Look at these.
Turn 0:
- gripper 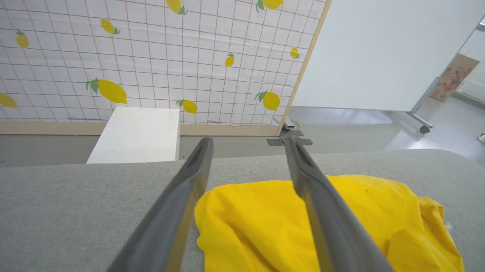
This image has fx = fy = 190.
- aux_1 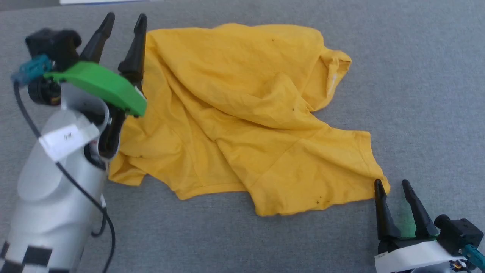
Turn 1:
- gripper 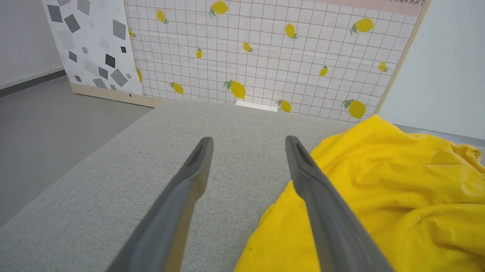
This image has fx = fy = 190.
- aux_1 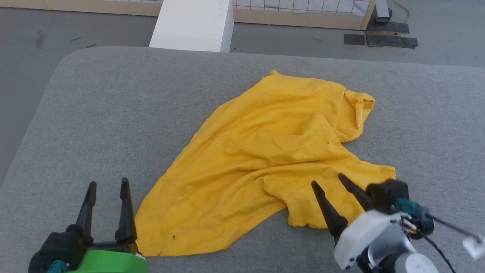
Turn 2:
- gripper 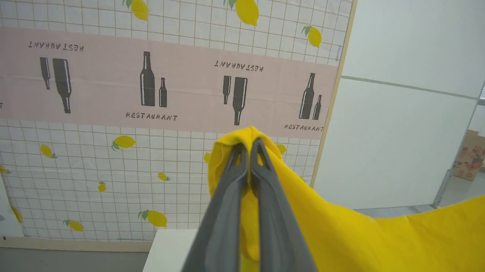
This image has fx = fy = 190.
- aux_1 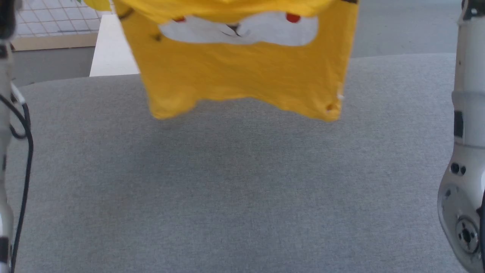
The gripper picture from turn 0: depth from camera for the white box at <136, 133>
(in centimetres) Somewhere near 57.0 centimetres.
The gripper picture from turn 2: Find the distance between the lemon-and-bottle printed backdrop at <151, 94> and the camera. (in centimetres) Maybe 62.5 centimetres.
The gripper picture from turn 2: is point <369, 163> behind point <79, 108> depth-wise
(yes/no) Yes
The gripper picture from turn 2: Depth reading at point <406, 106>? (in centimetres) I'd estimate 100.1 centimetres.
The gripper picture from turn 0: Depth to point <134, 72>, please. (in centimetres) Roughly 58.8 centimetres.
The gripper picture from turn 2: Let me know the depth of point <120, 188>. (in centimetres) Point <120, 188> sits about 71.1 centimetres away.
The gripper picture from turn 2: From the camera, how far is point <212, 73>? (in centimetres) It's 63.9 centimetres away.
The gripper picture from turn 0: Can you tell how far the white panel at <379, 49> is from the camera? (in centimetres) Looks like 93.4 centimetres.
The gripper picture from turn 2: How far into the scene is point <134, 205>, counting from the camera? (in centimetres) About 74.2 centimetres from the camera.
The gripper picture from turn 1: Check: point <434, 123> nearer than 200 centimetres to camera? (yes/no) Yes
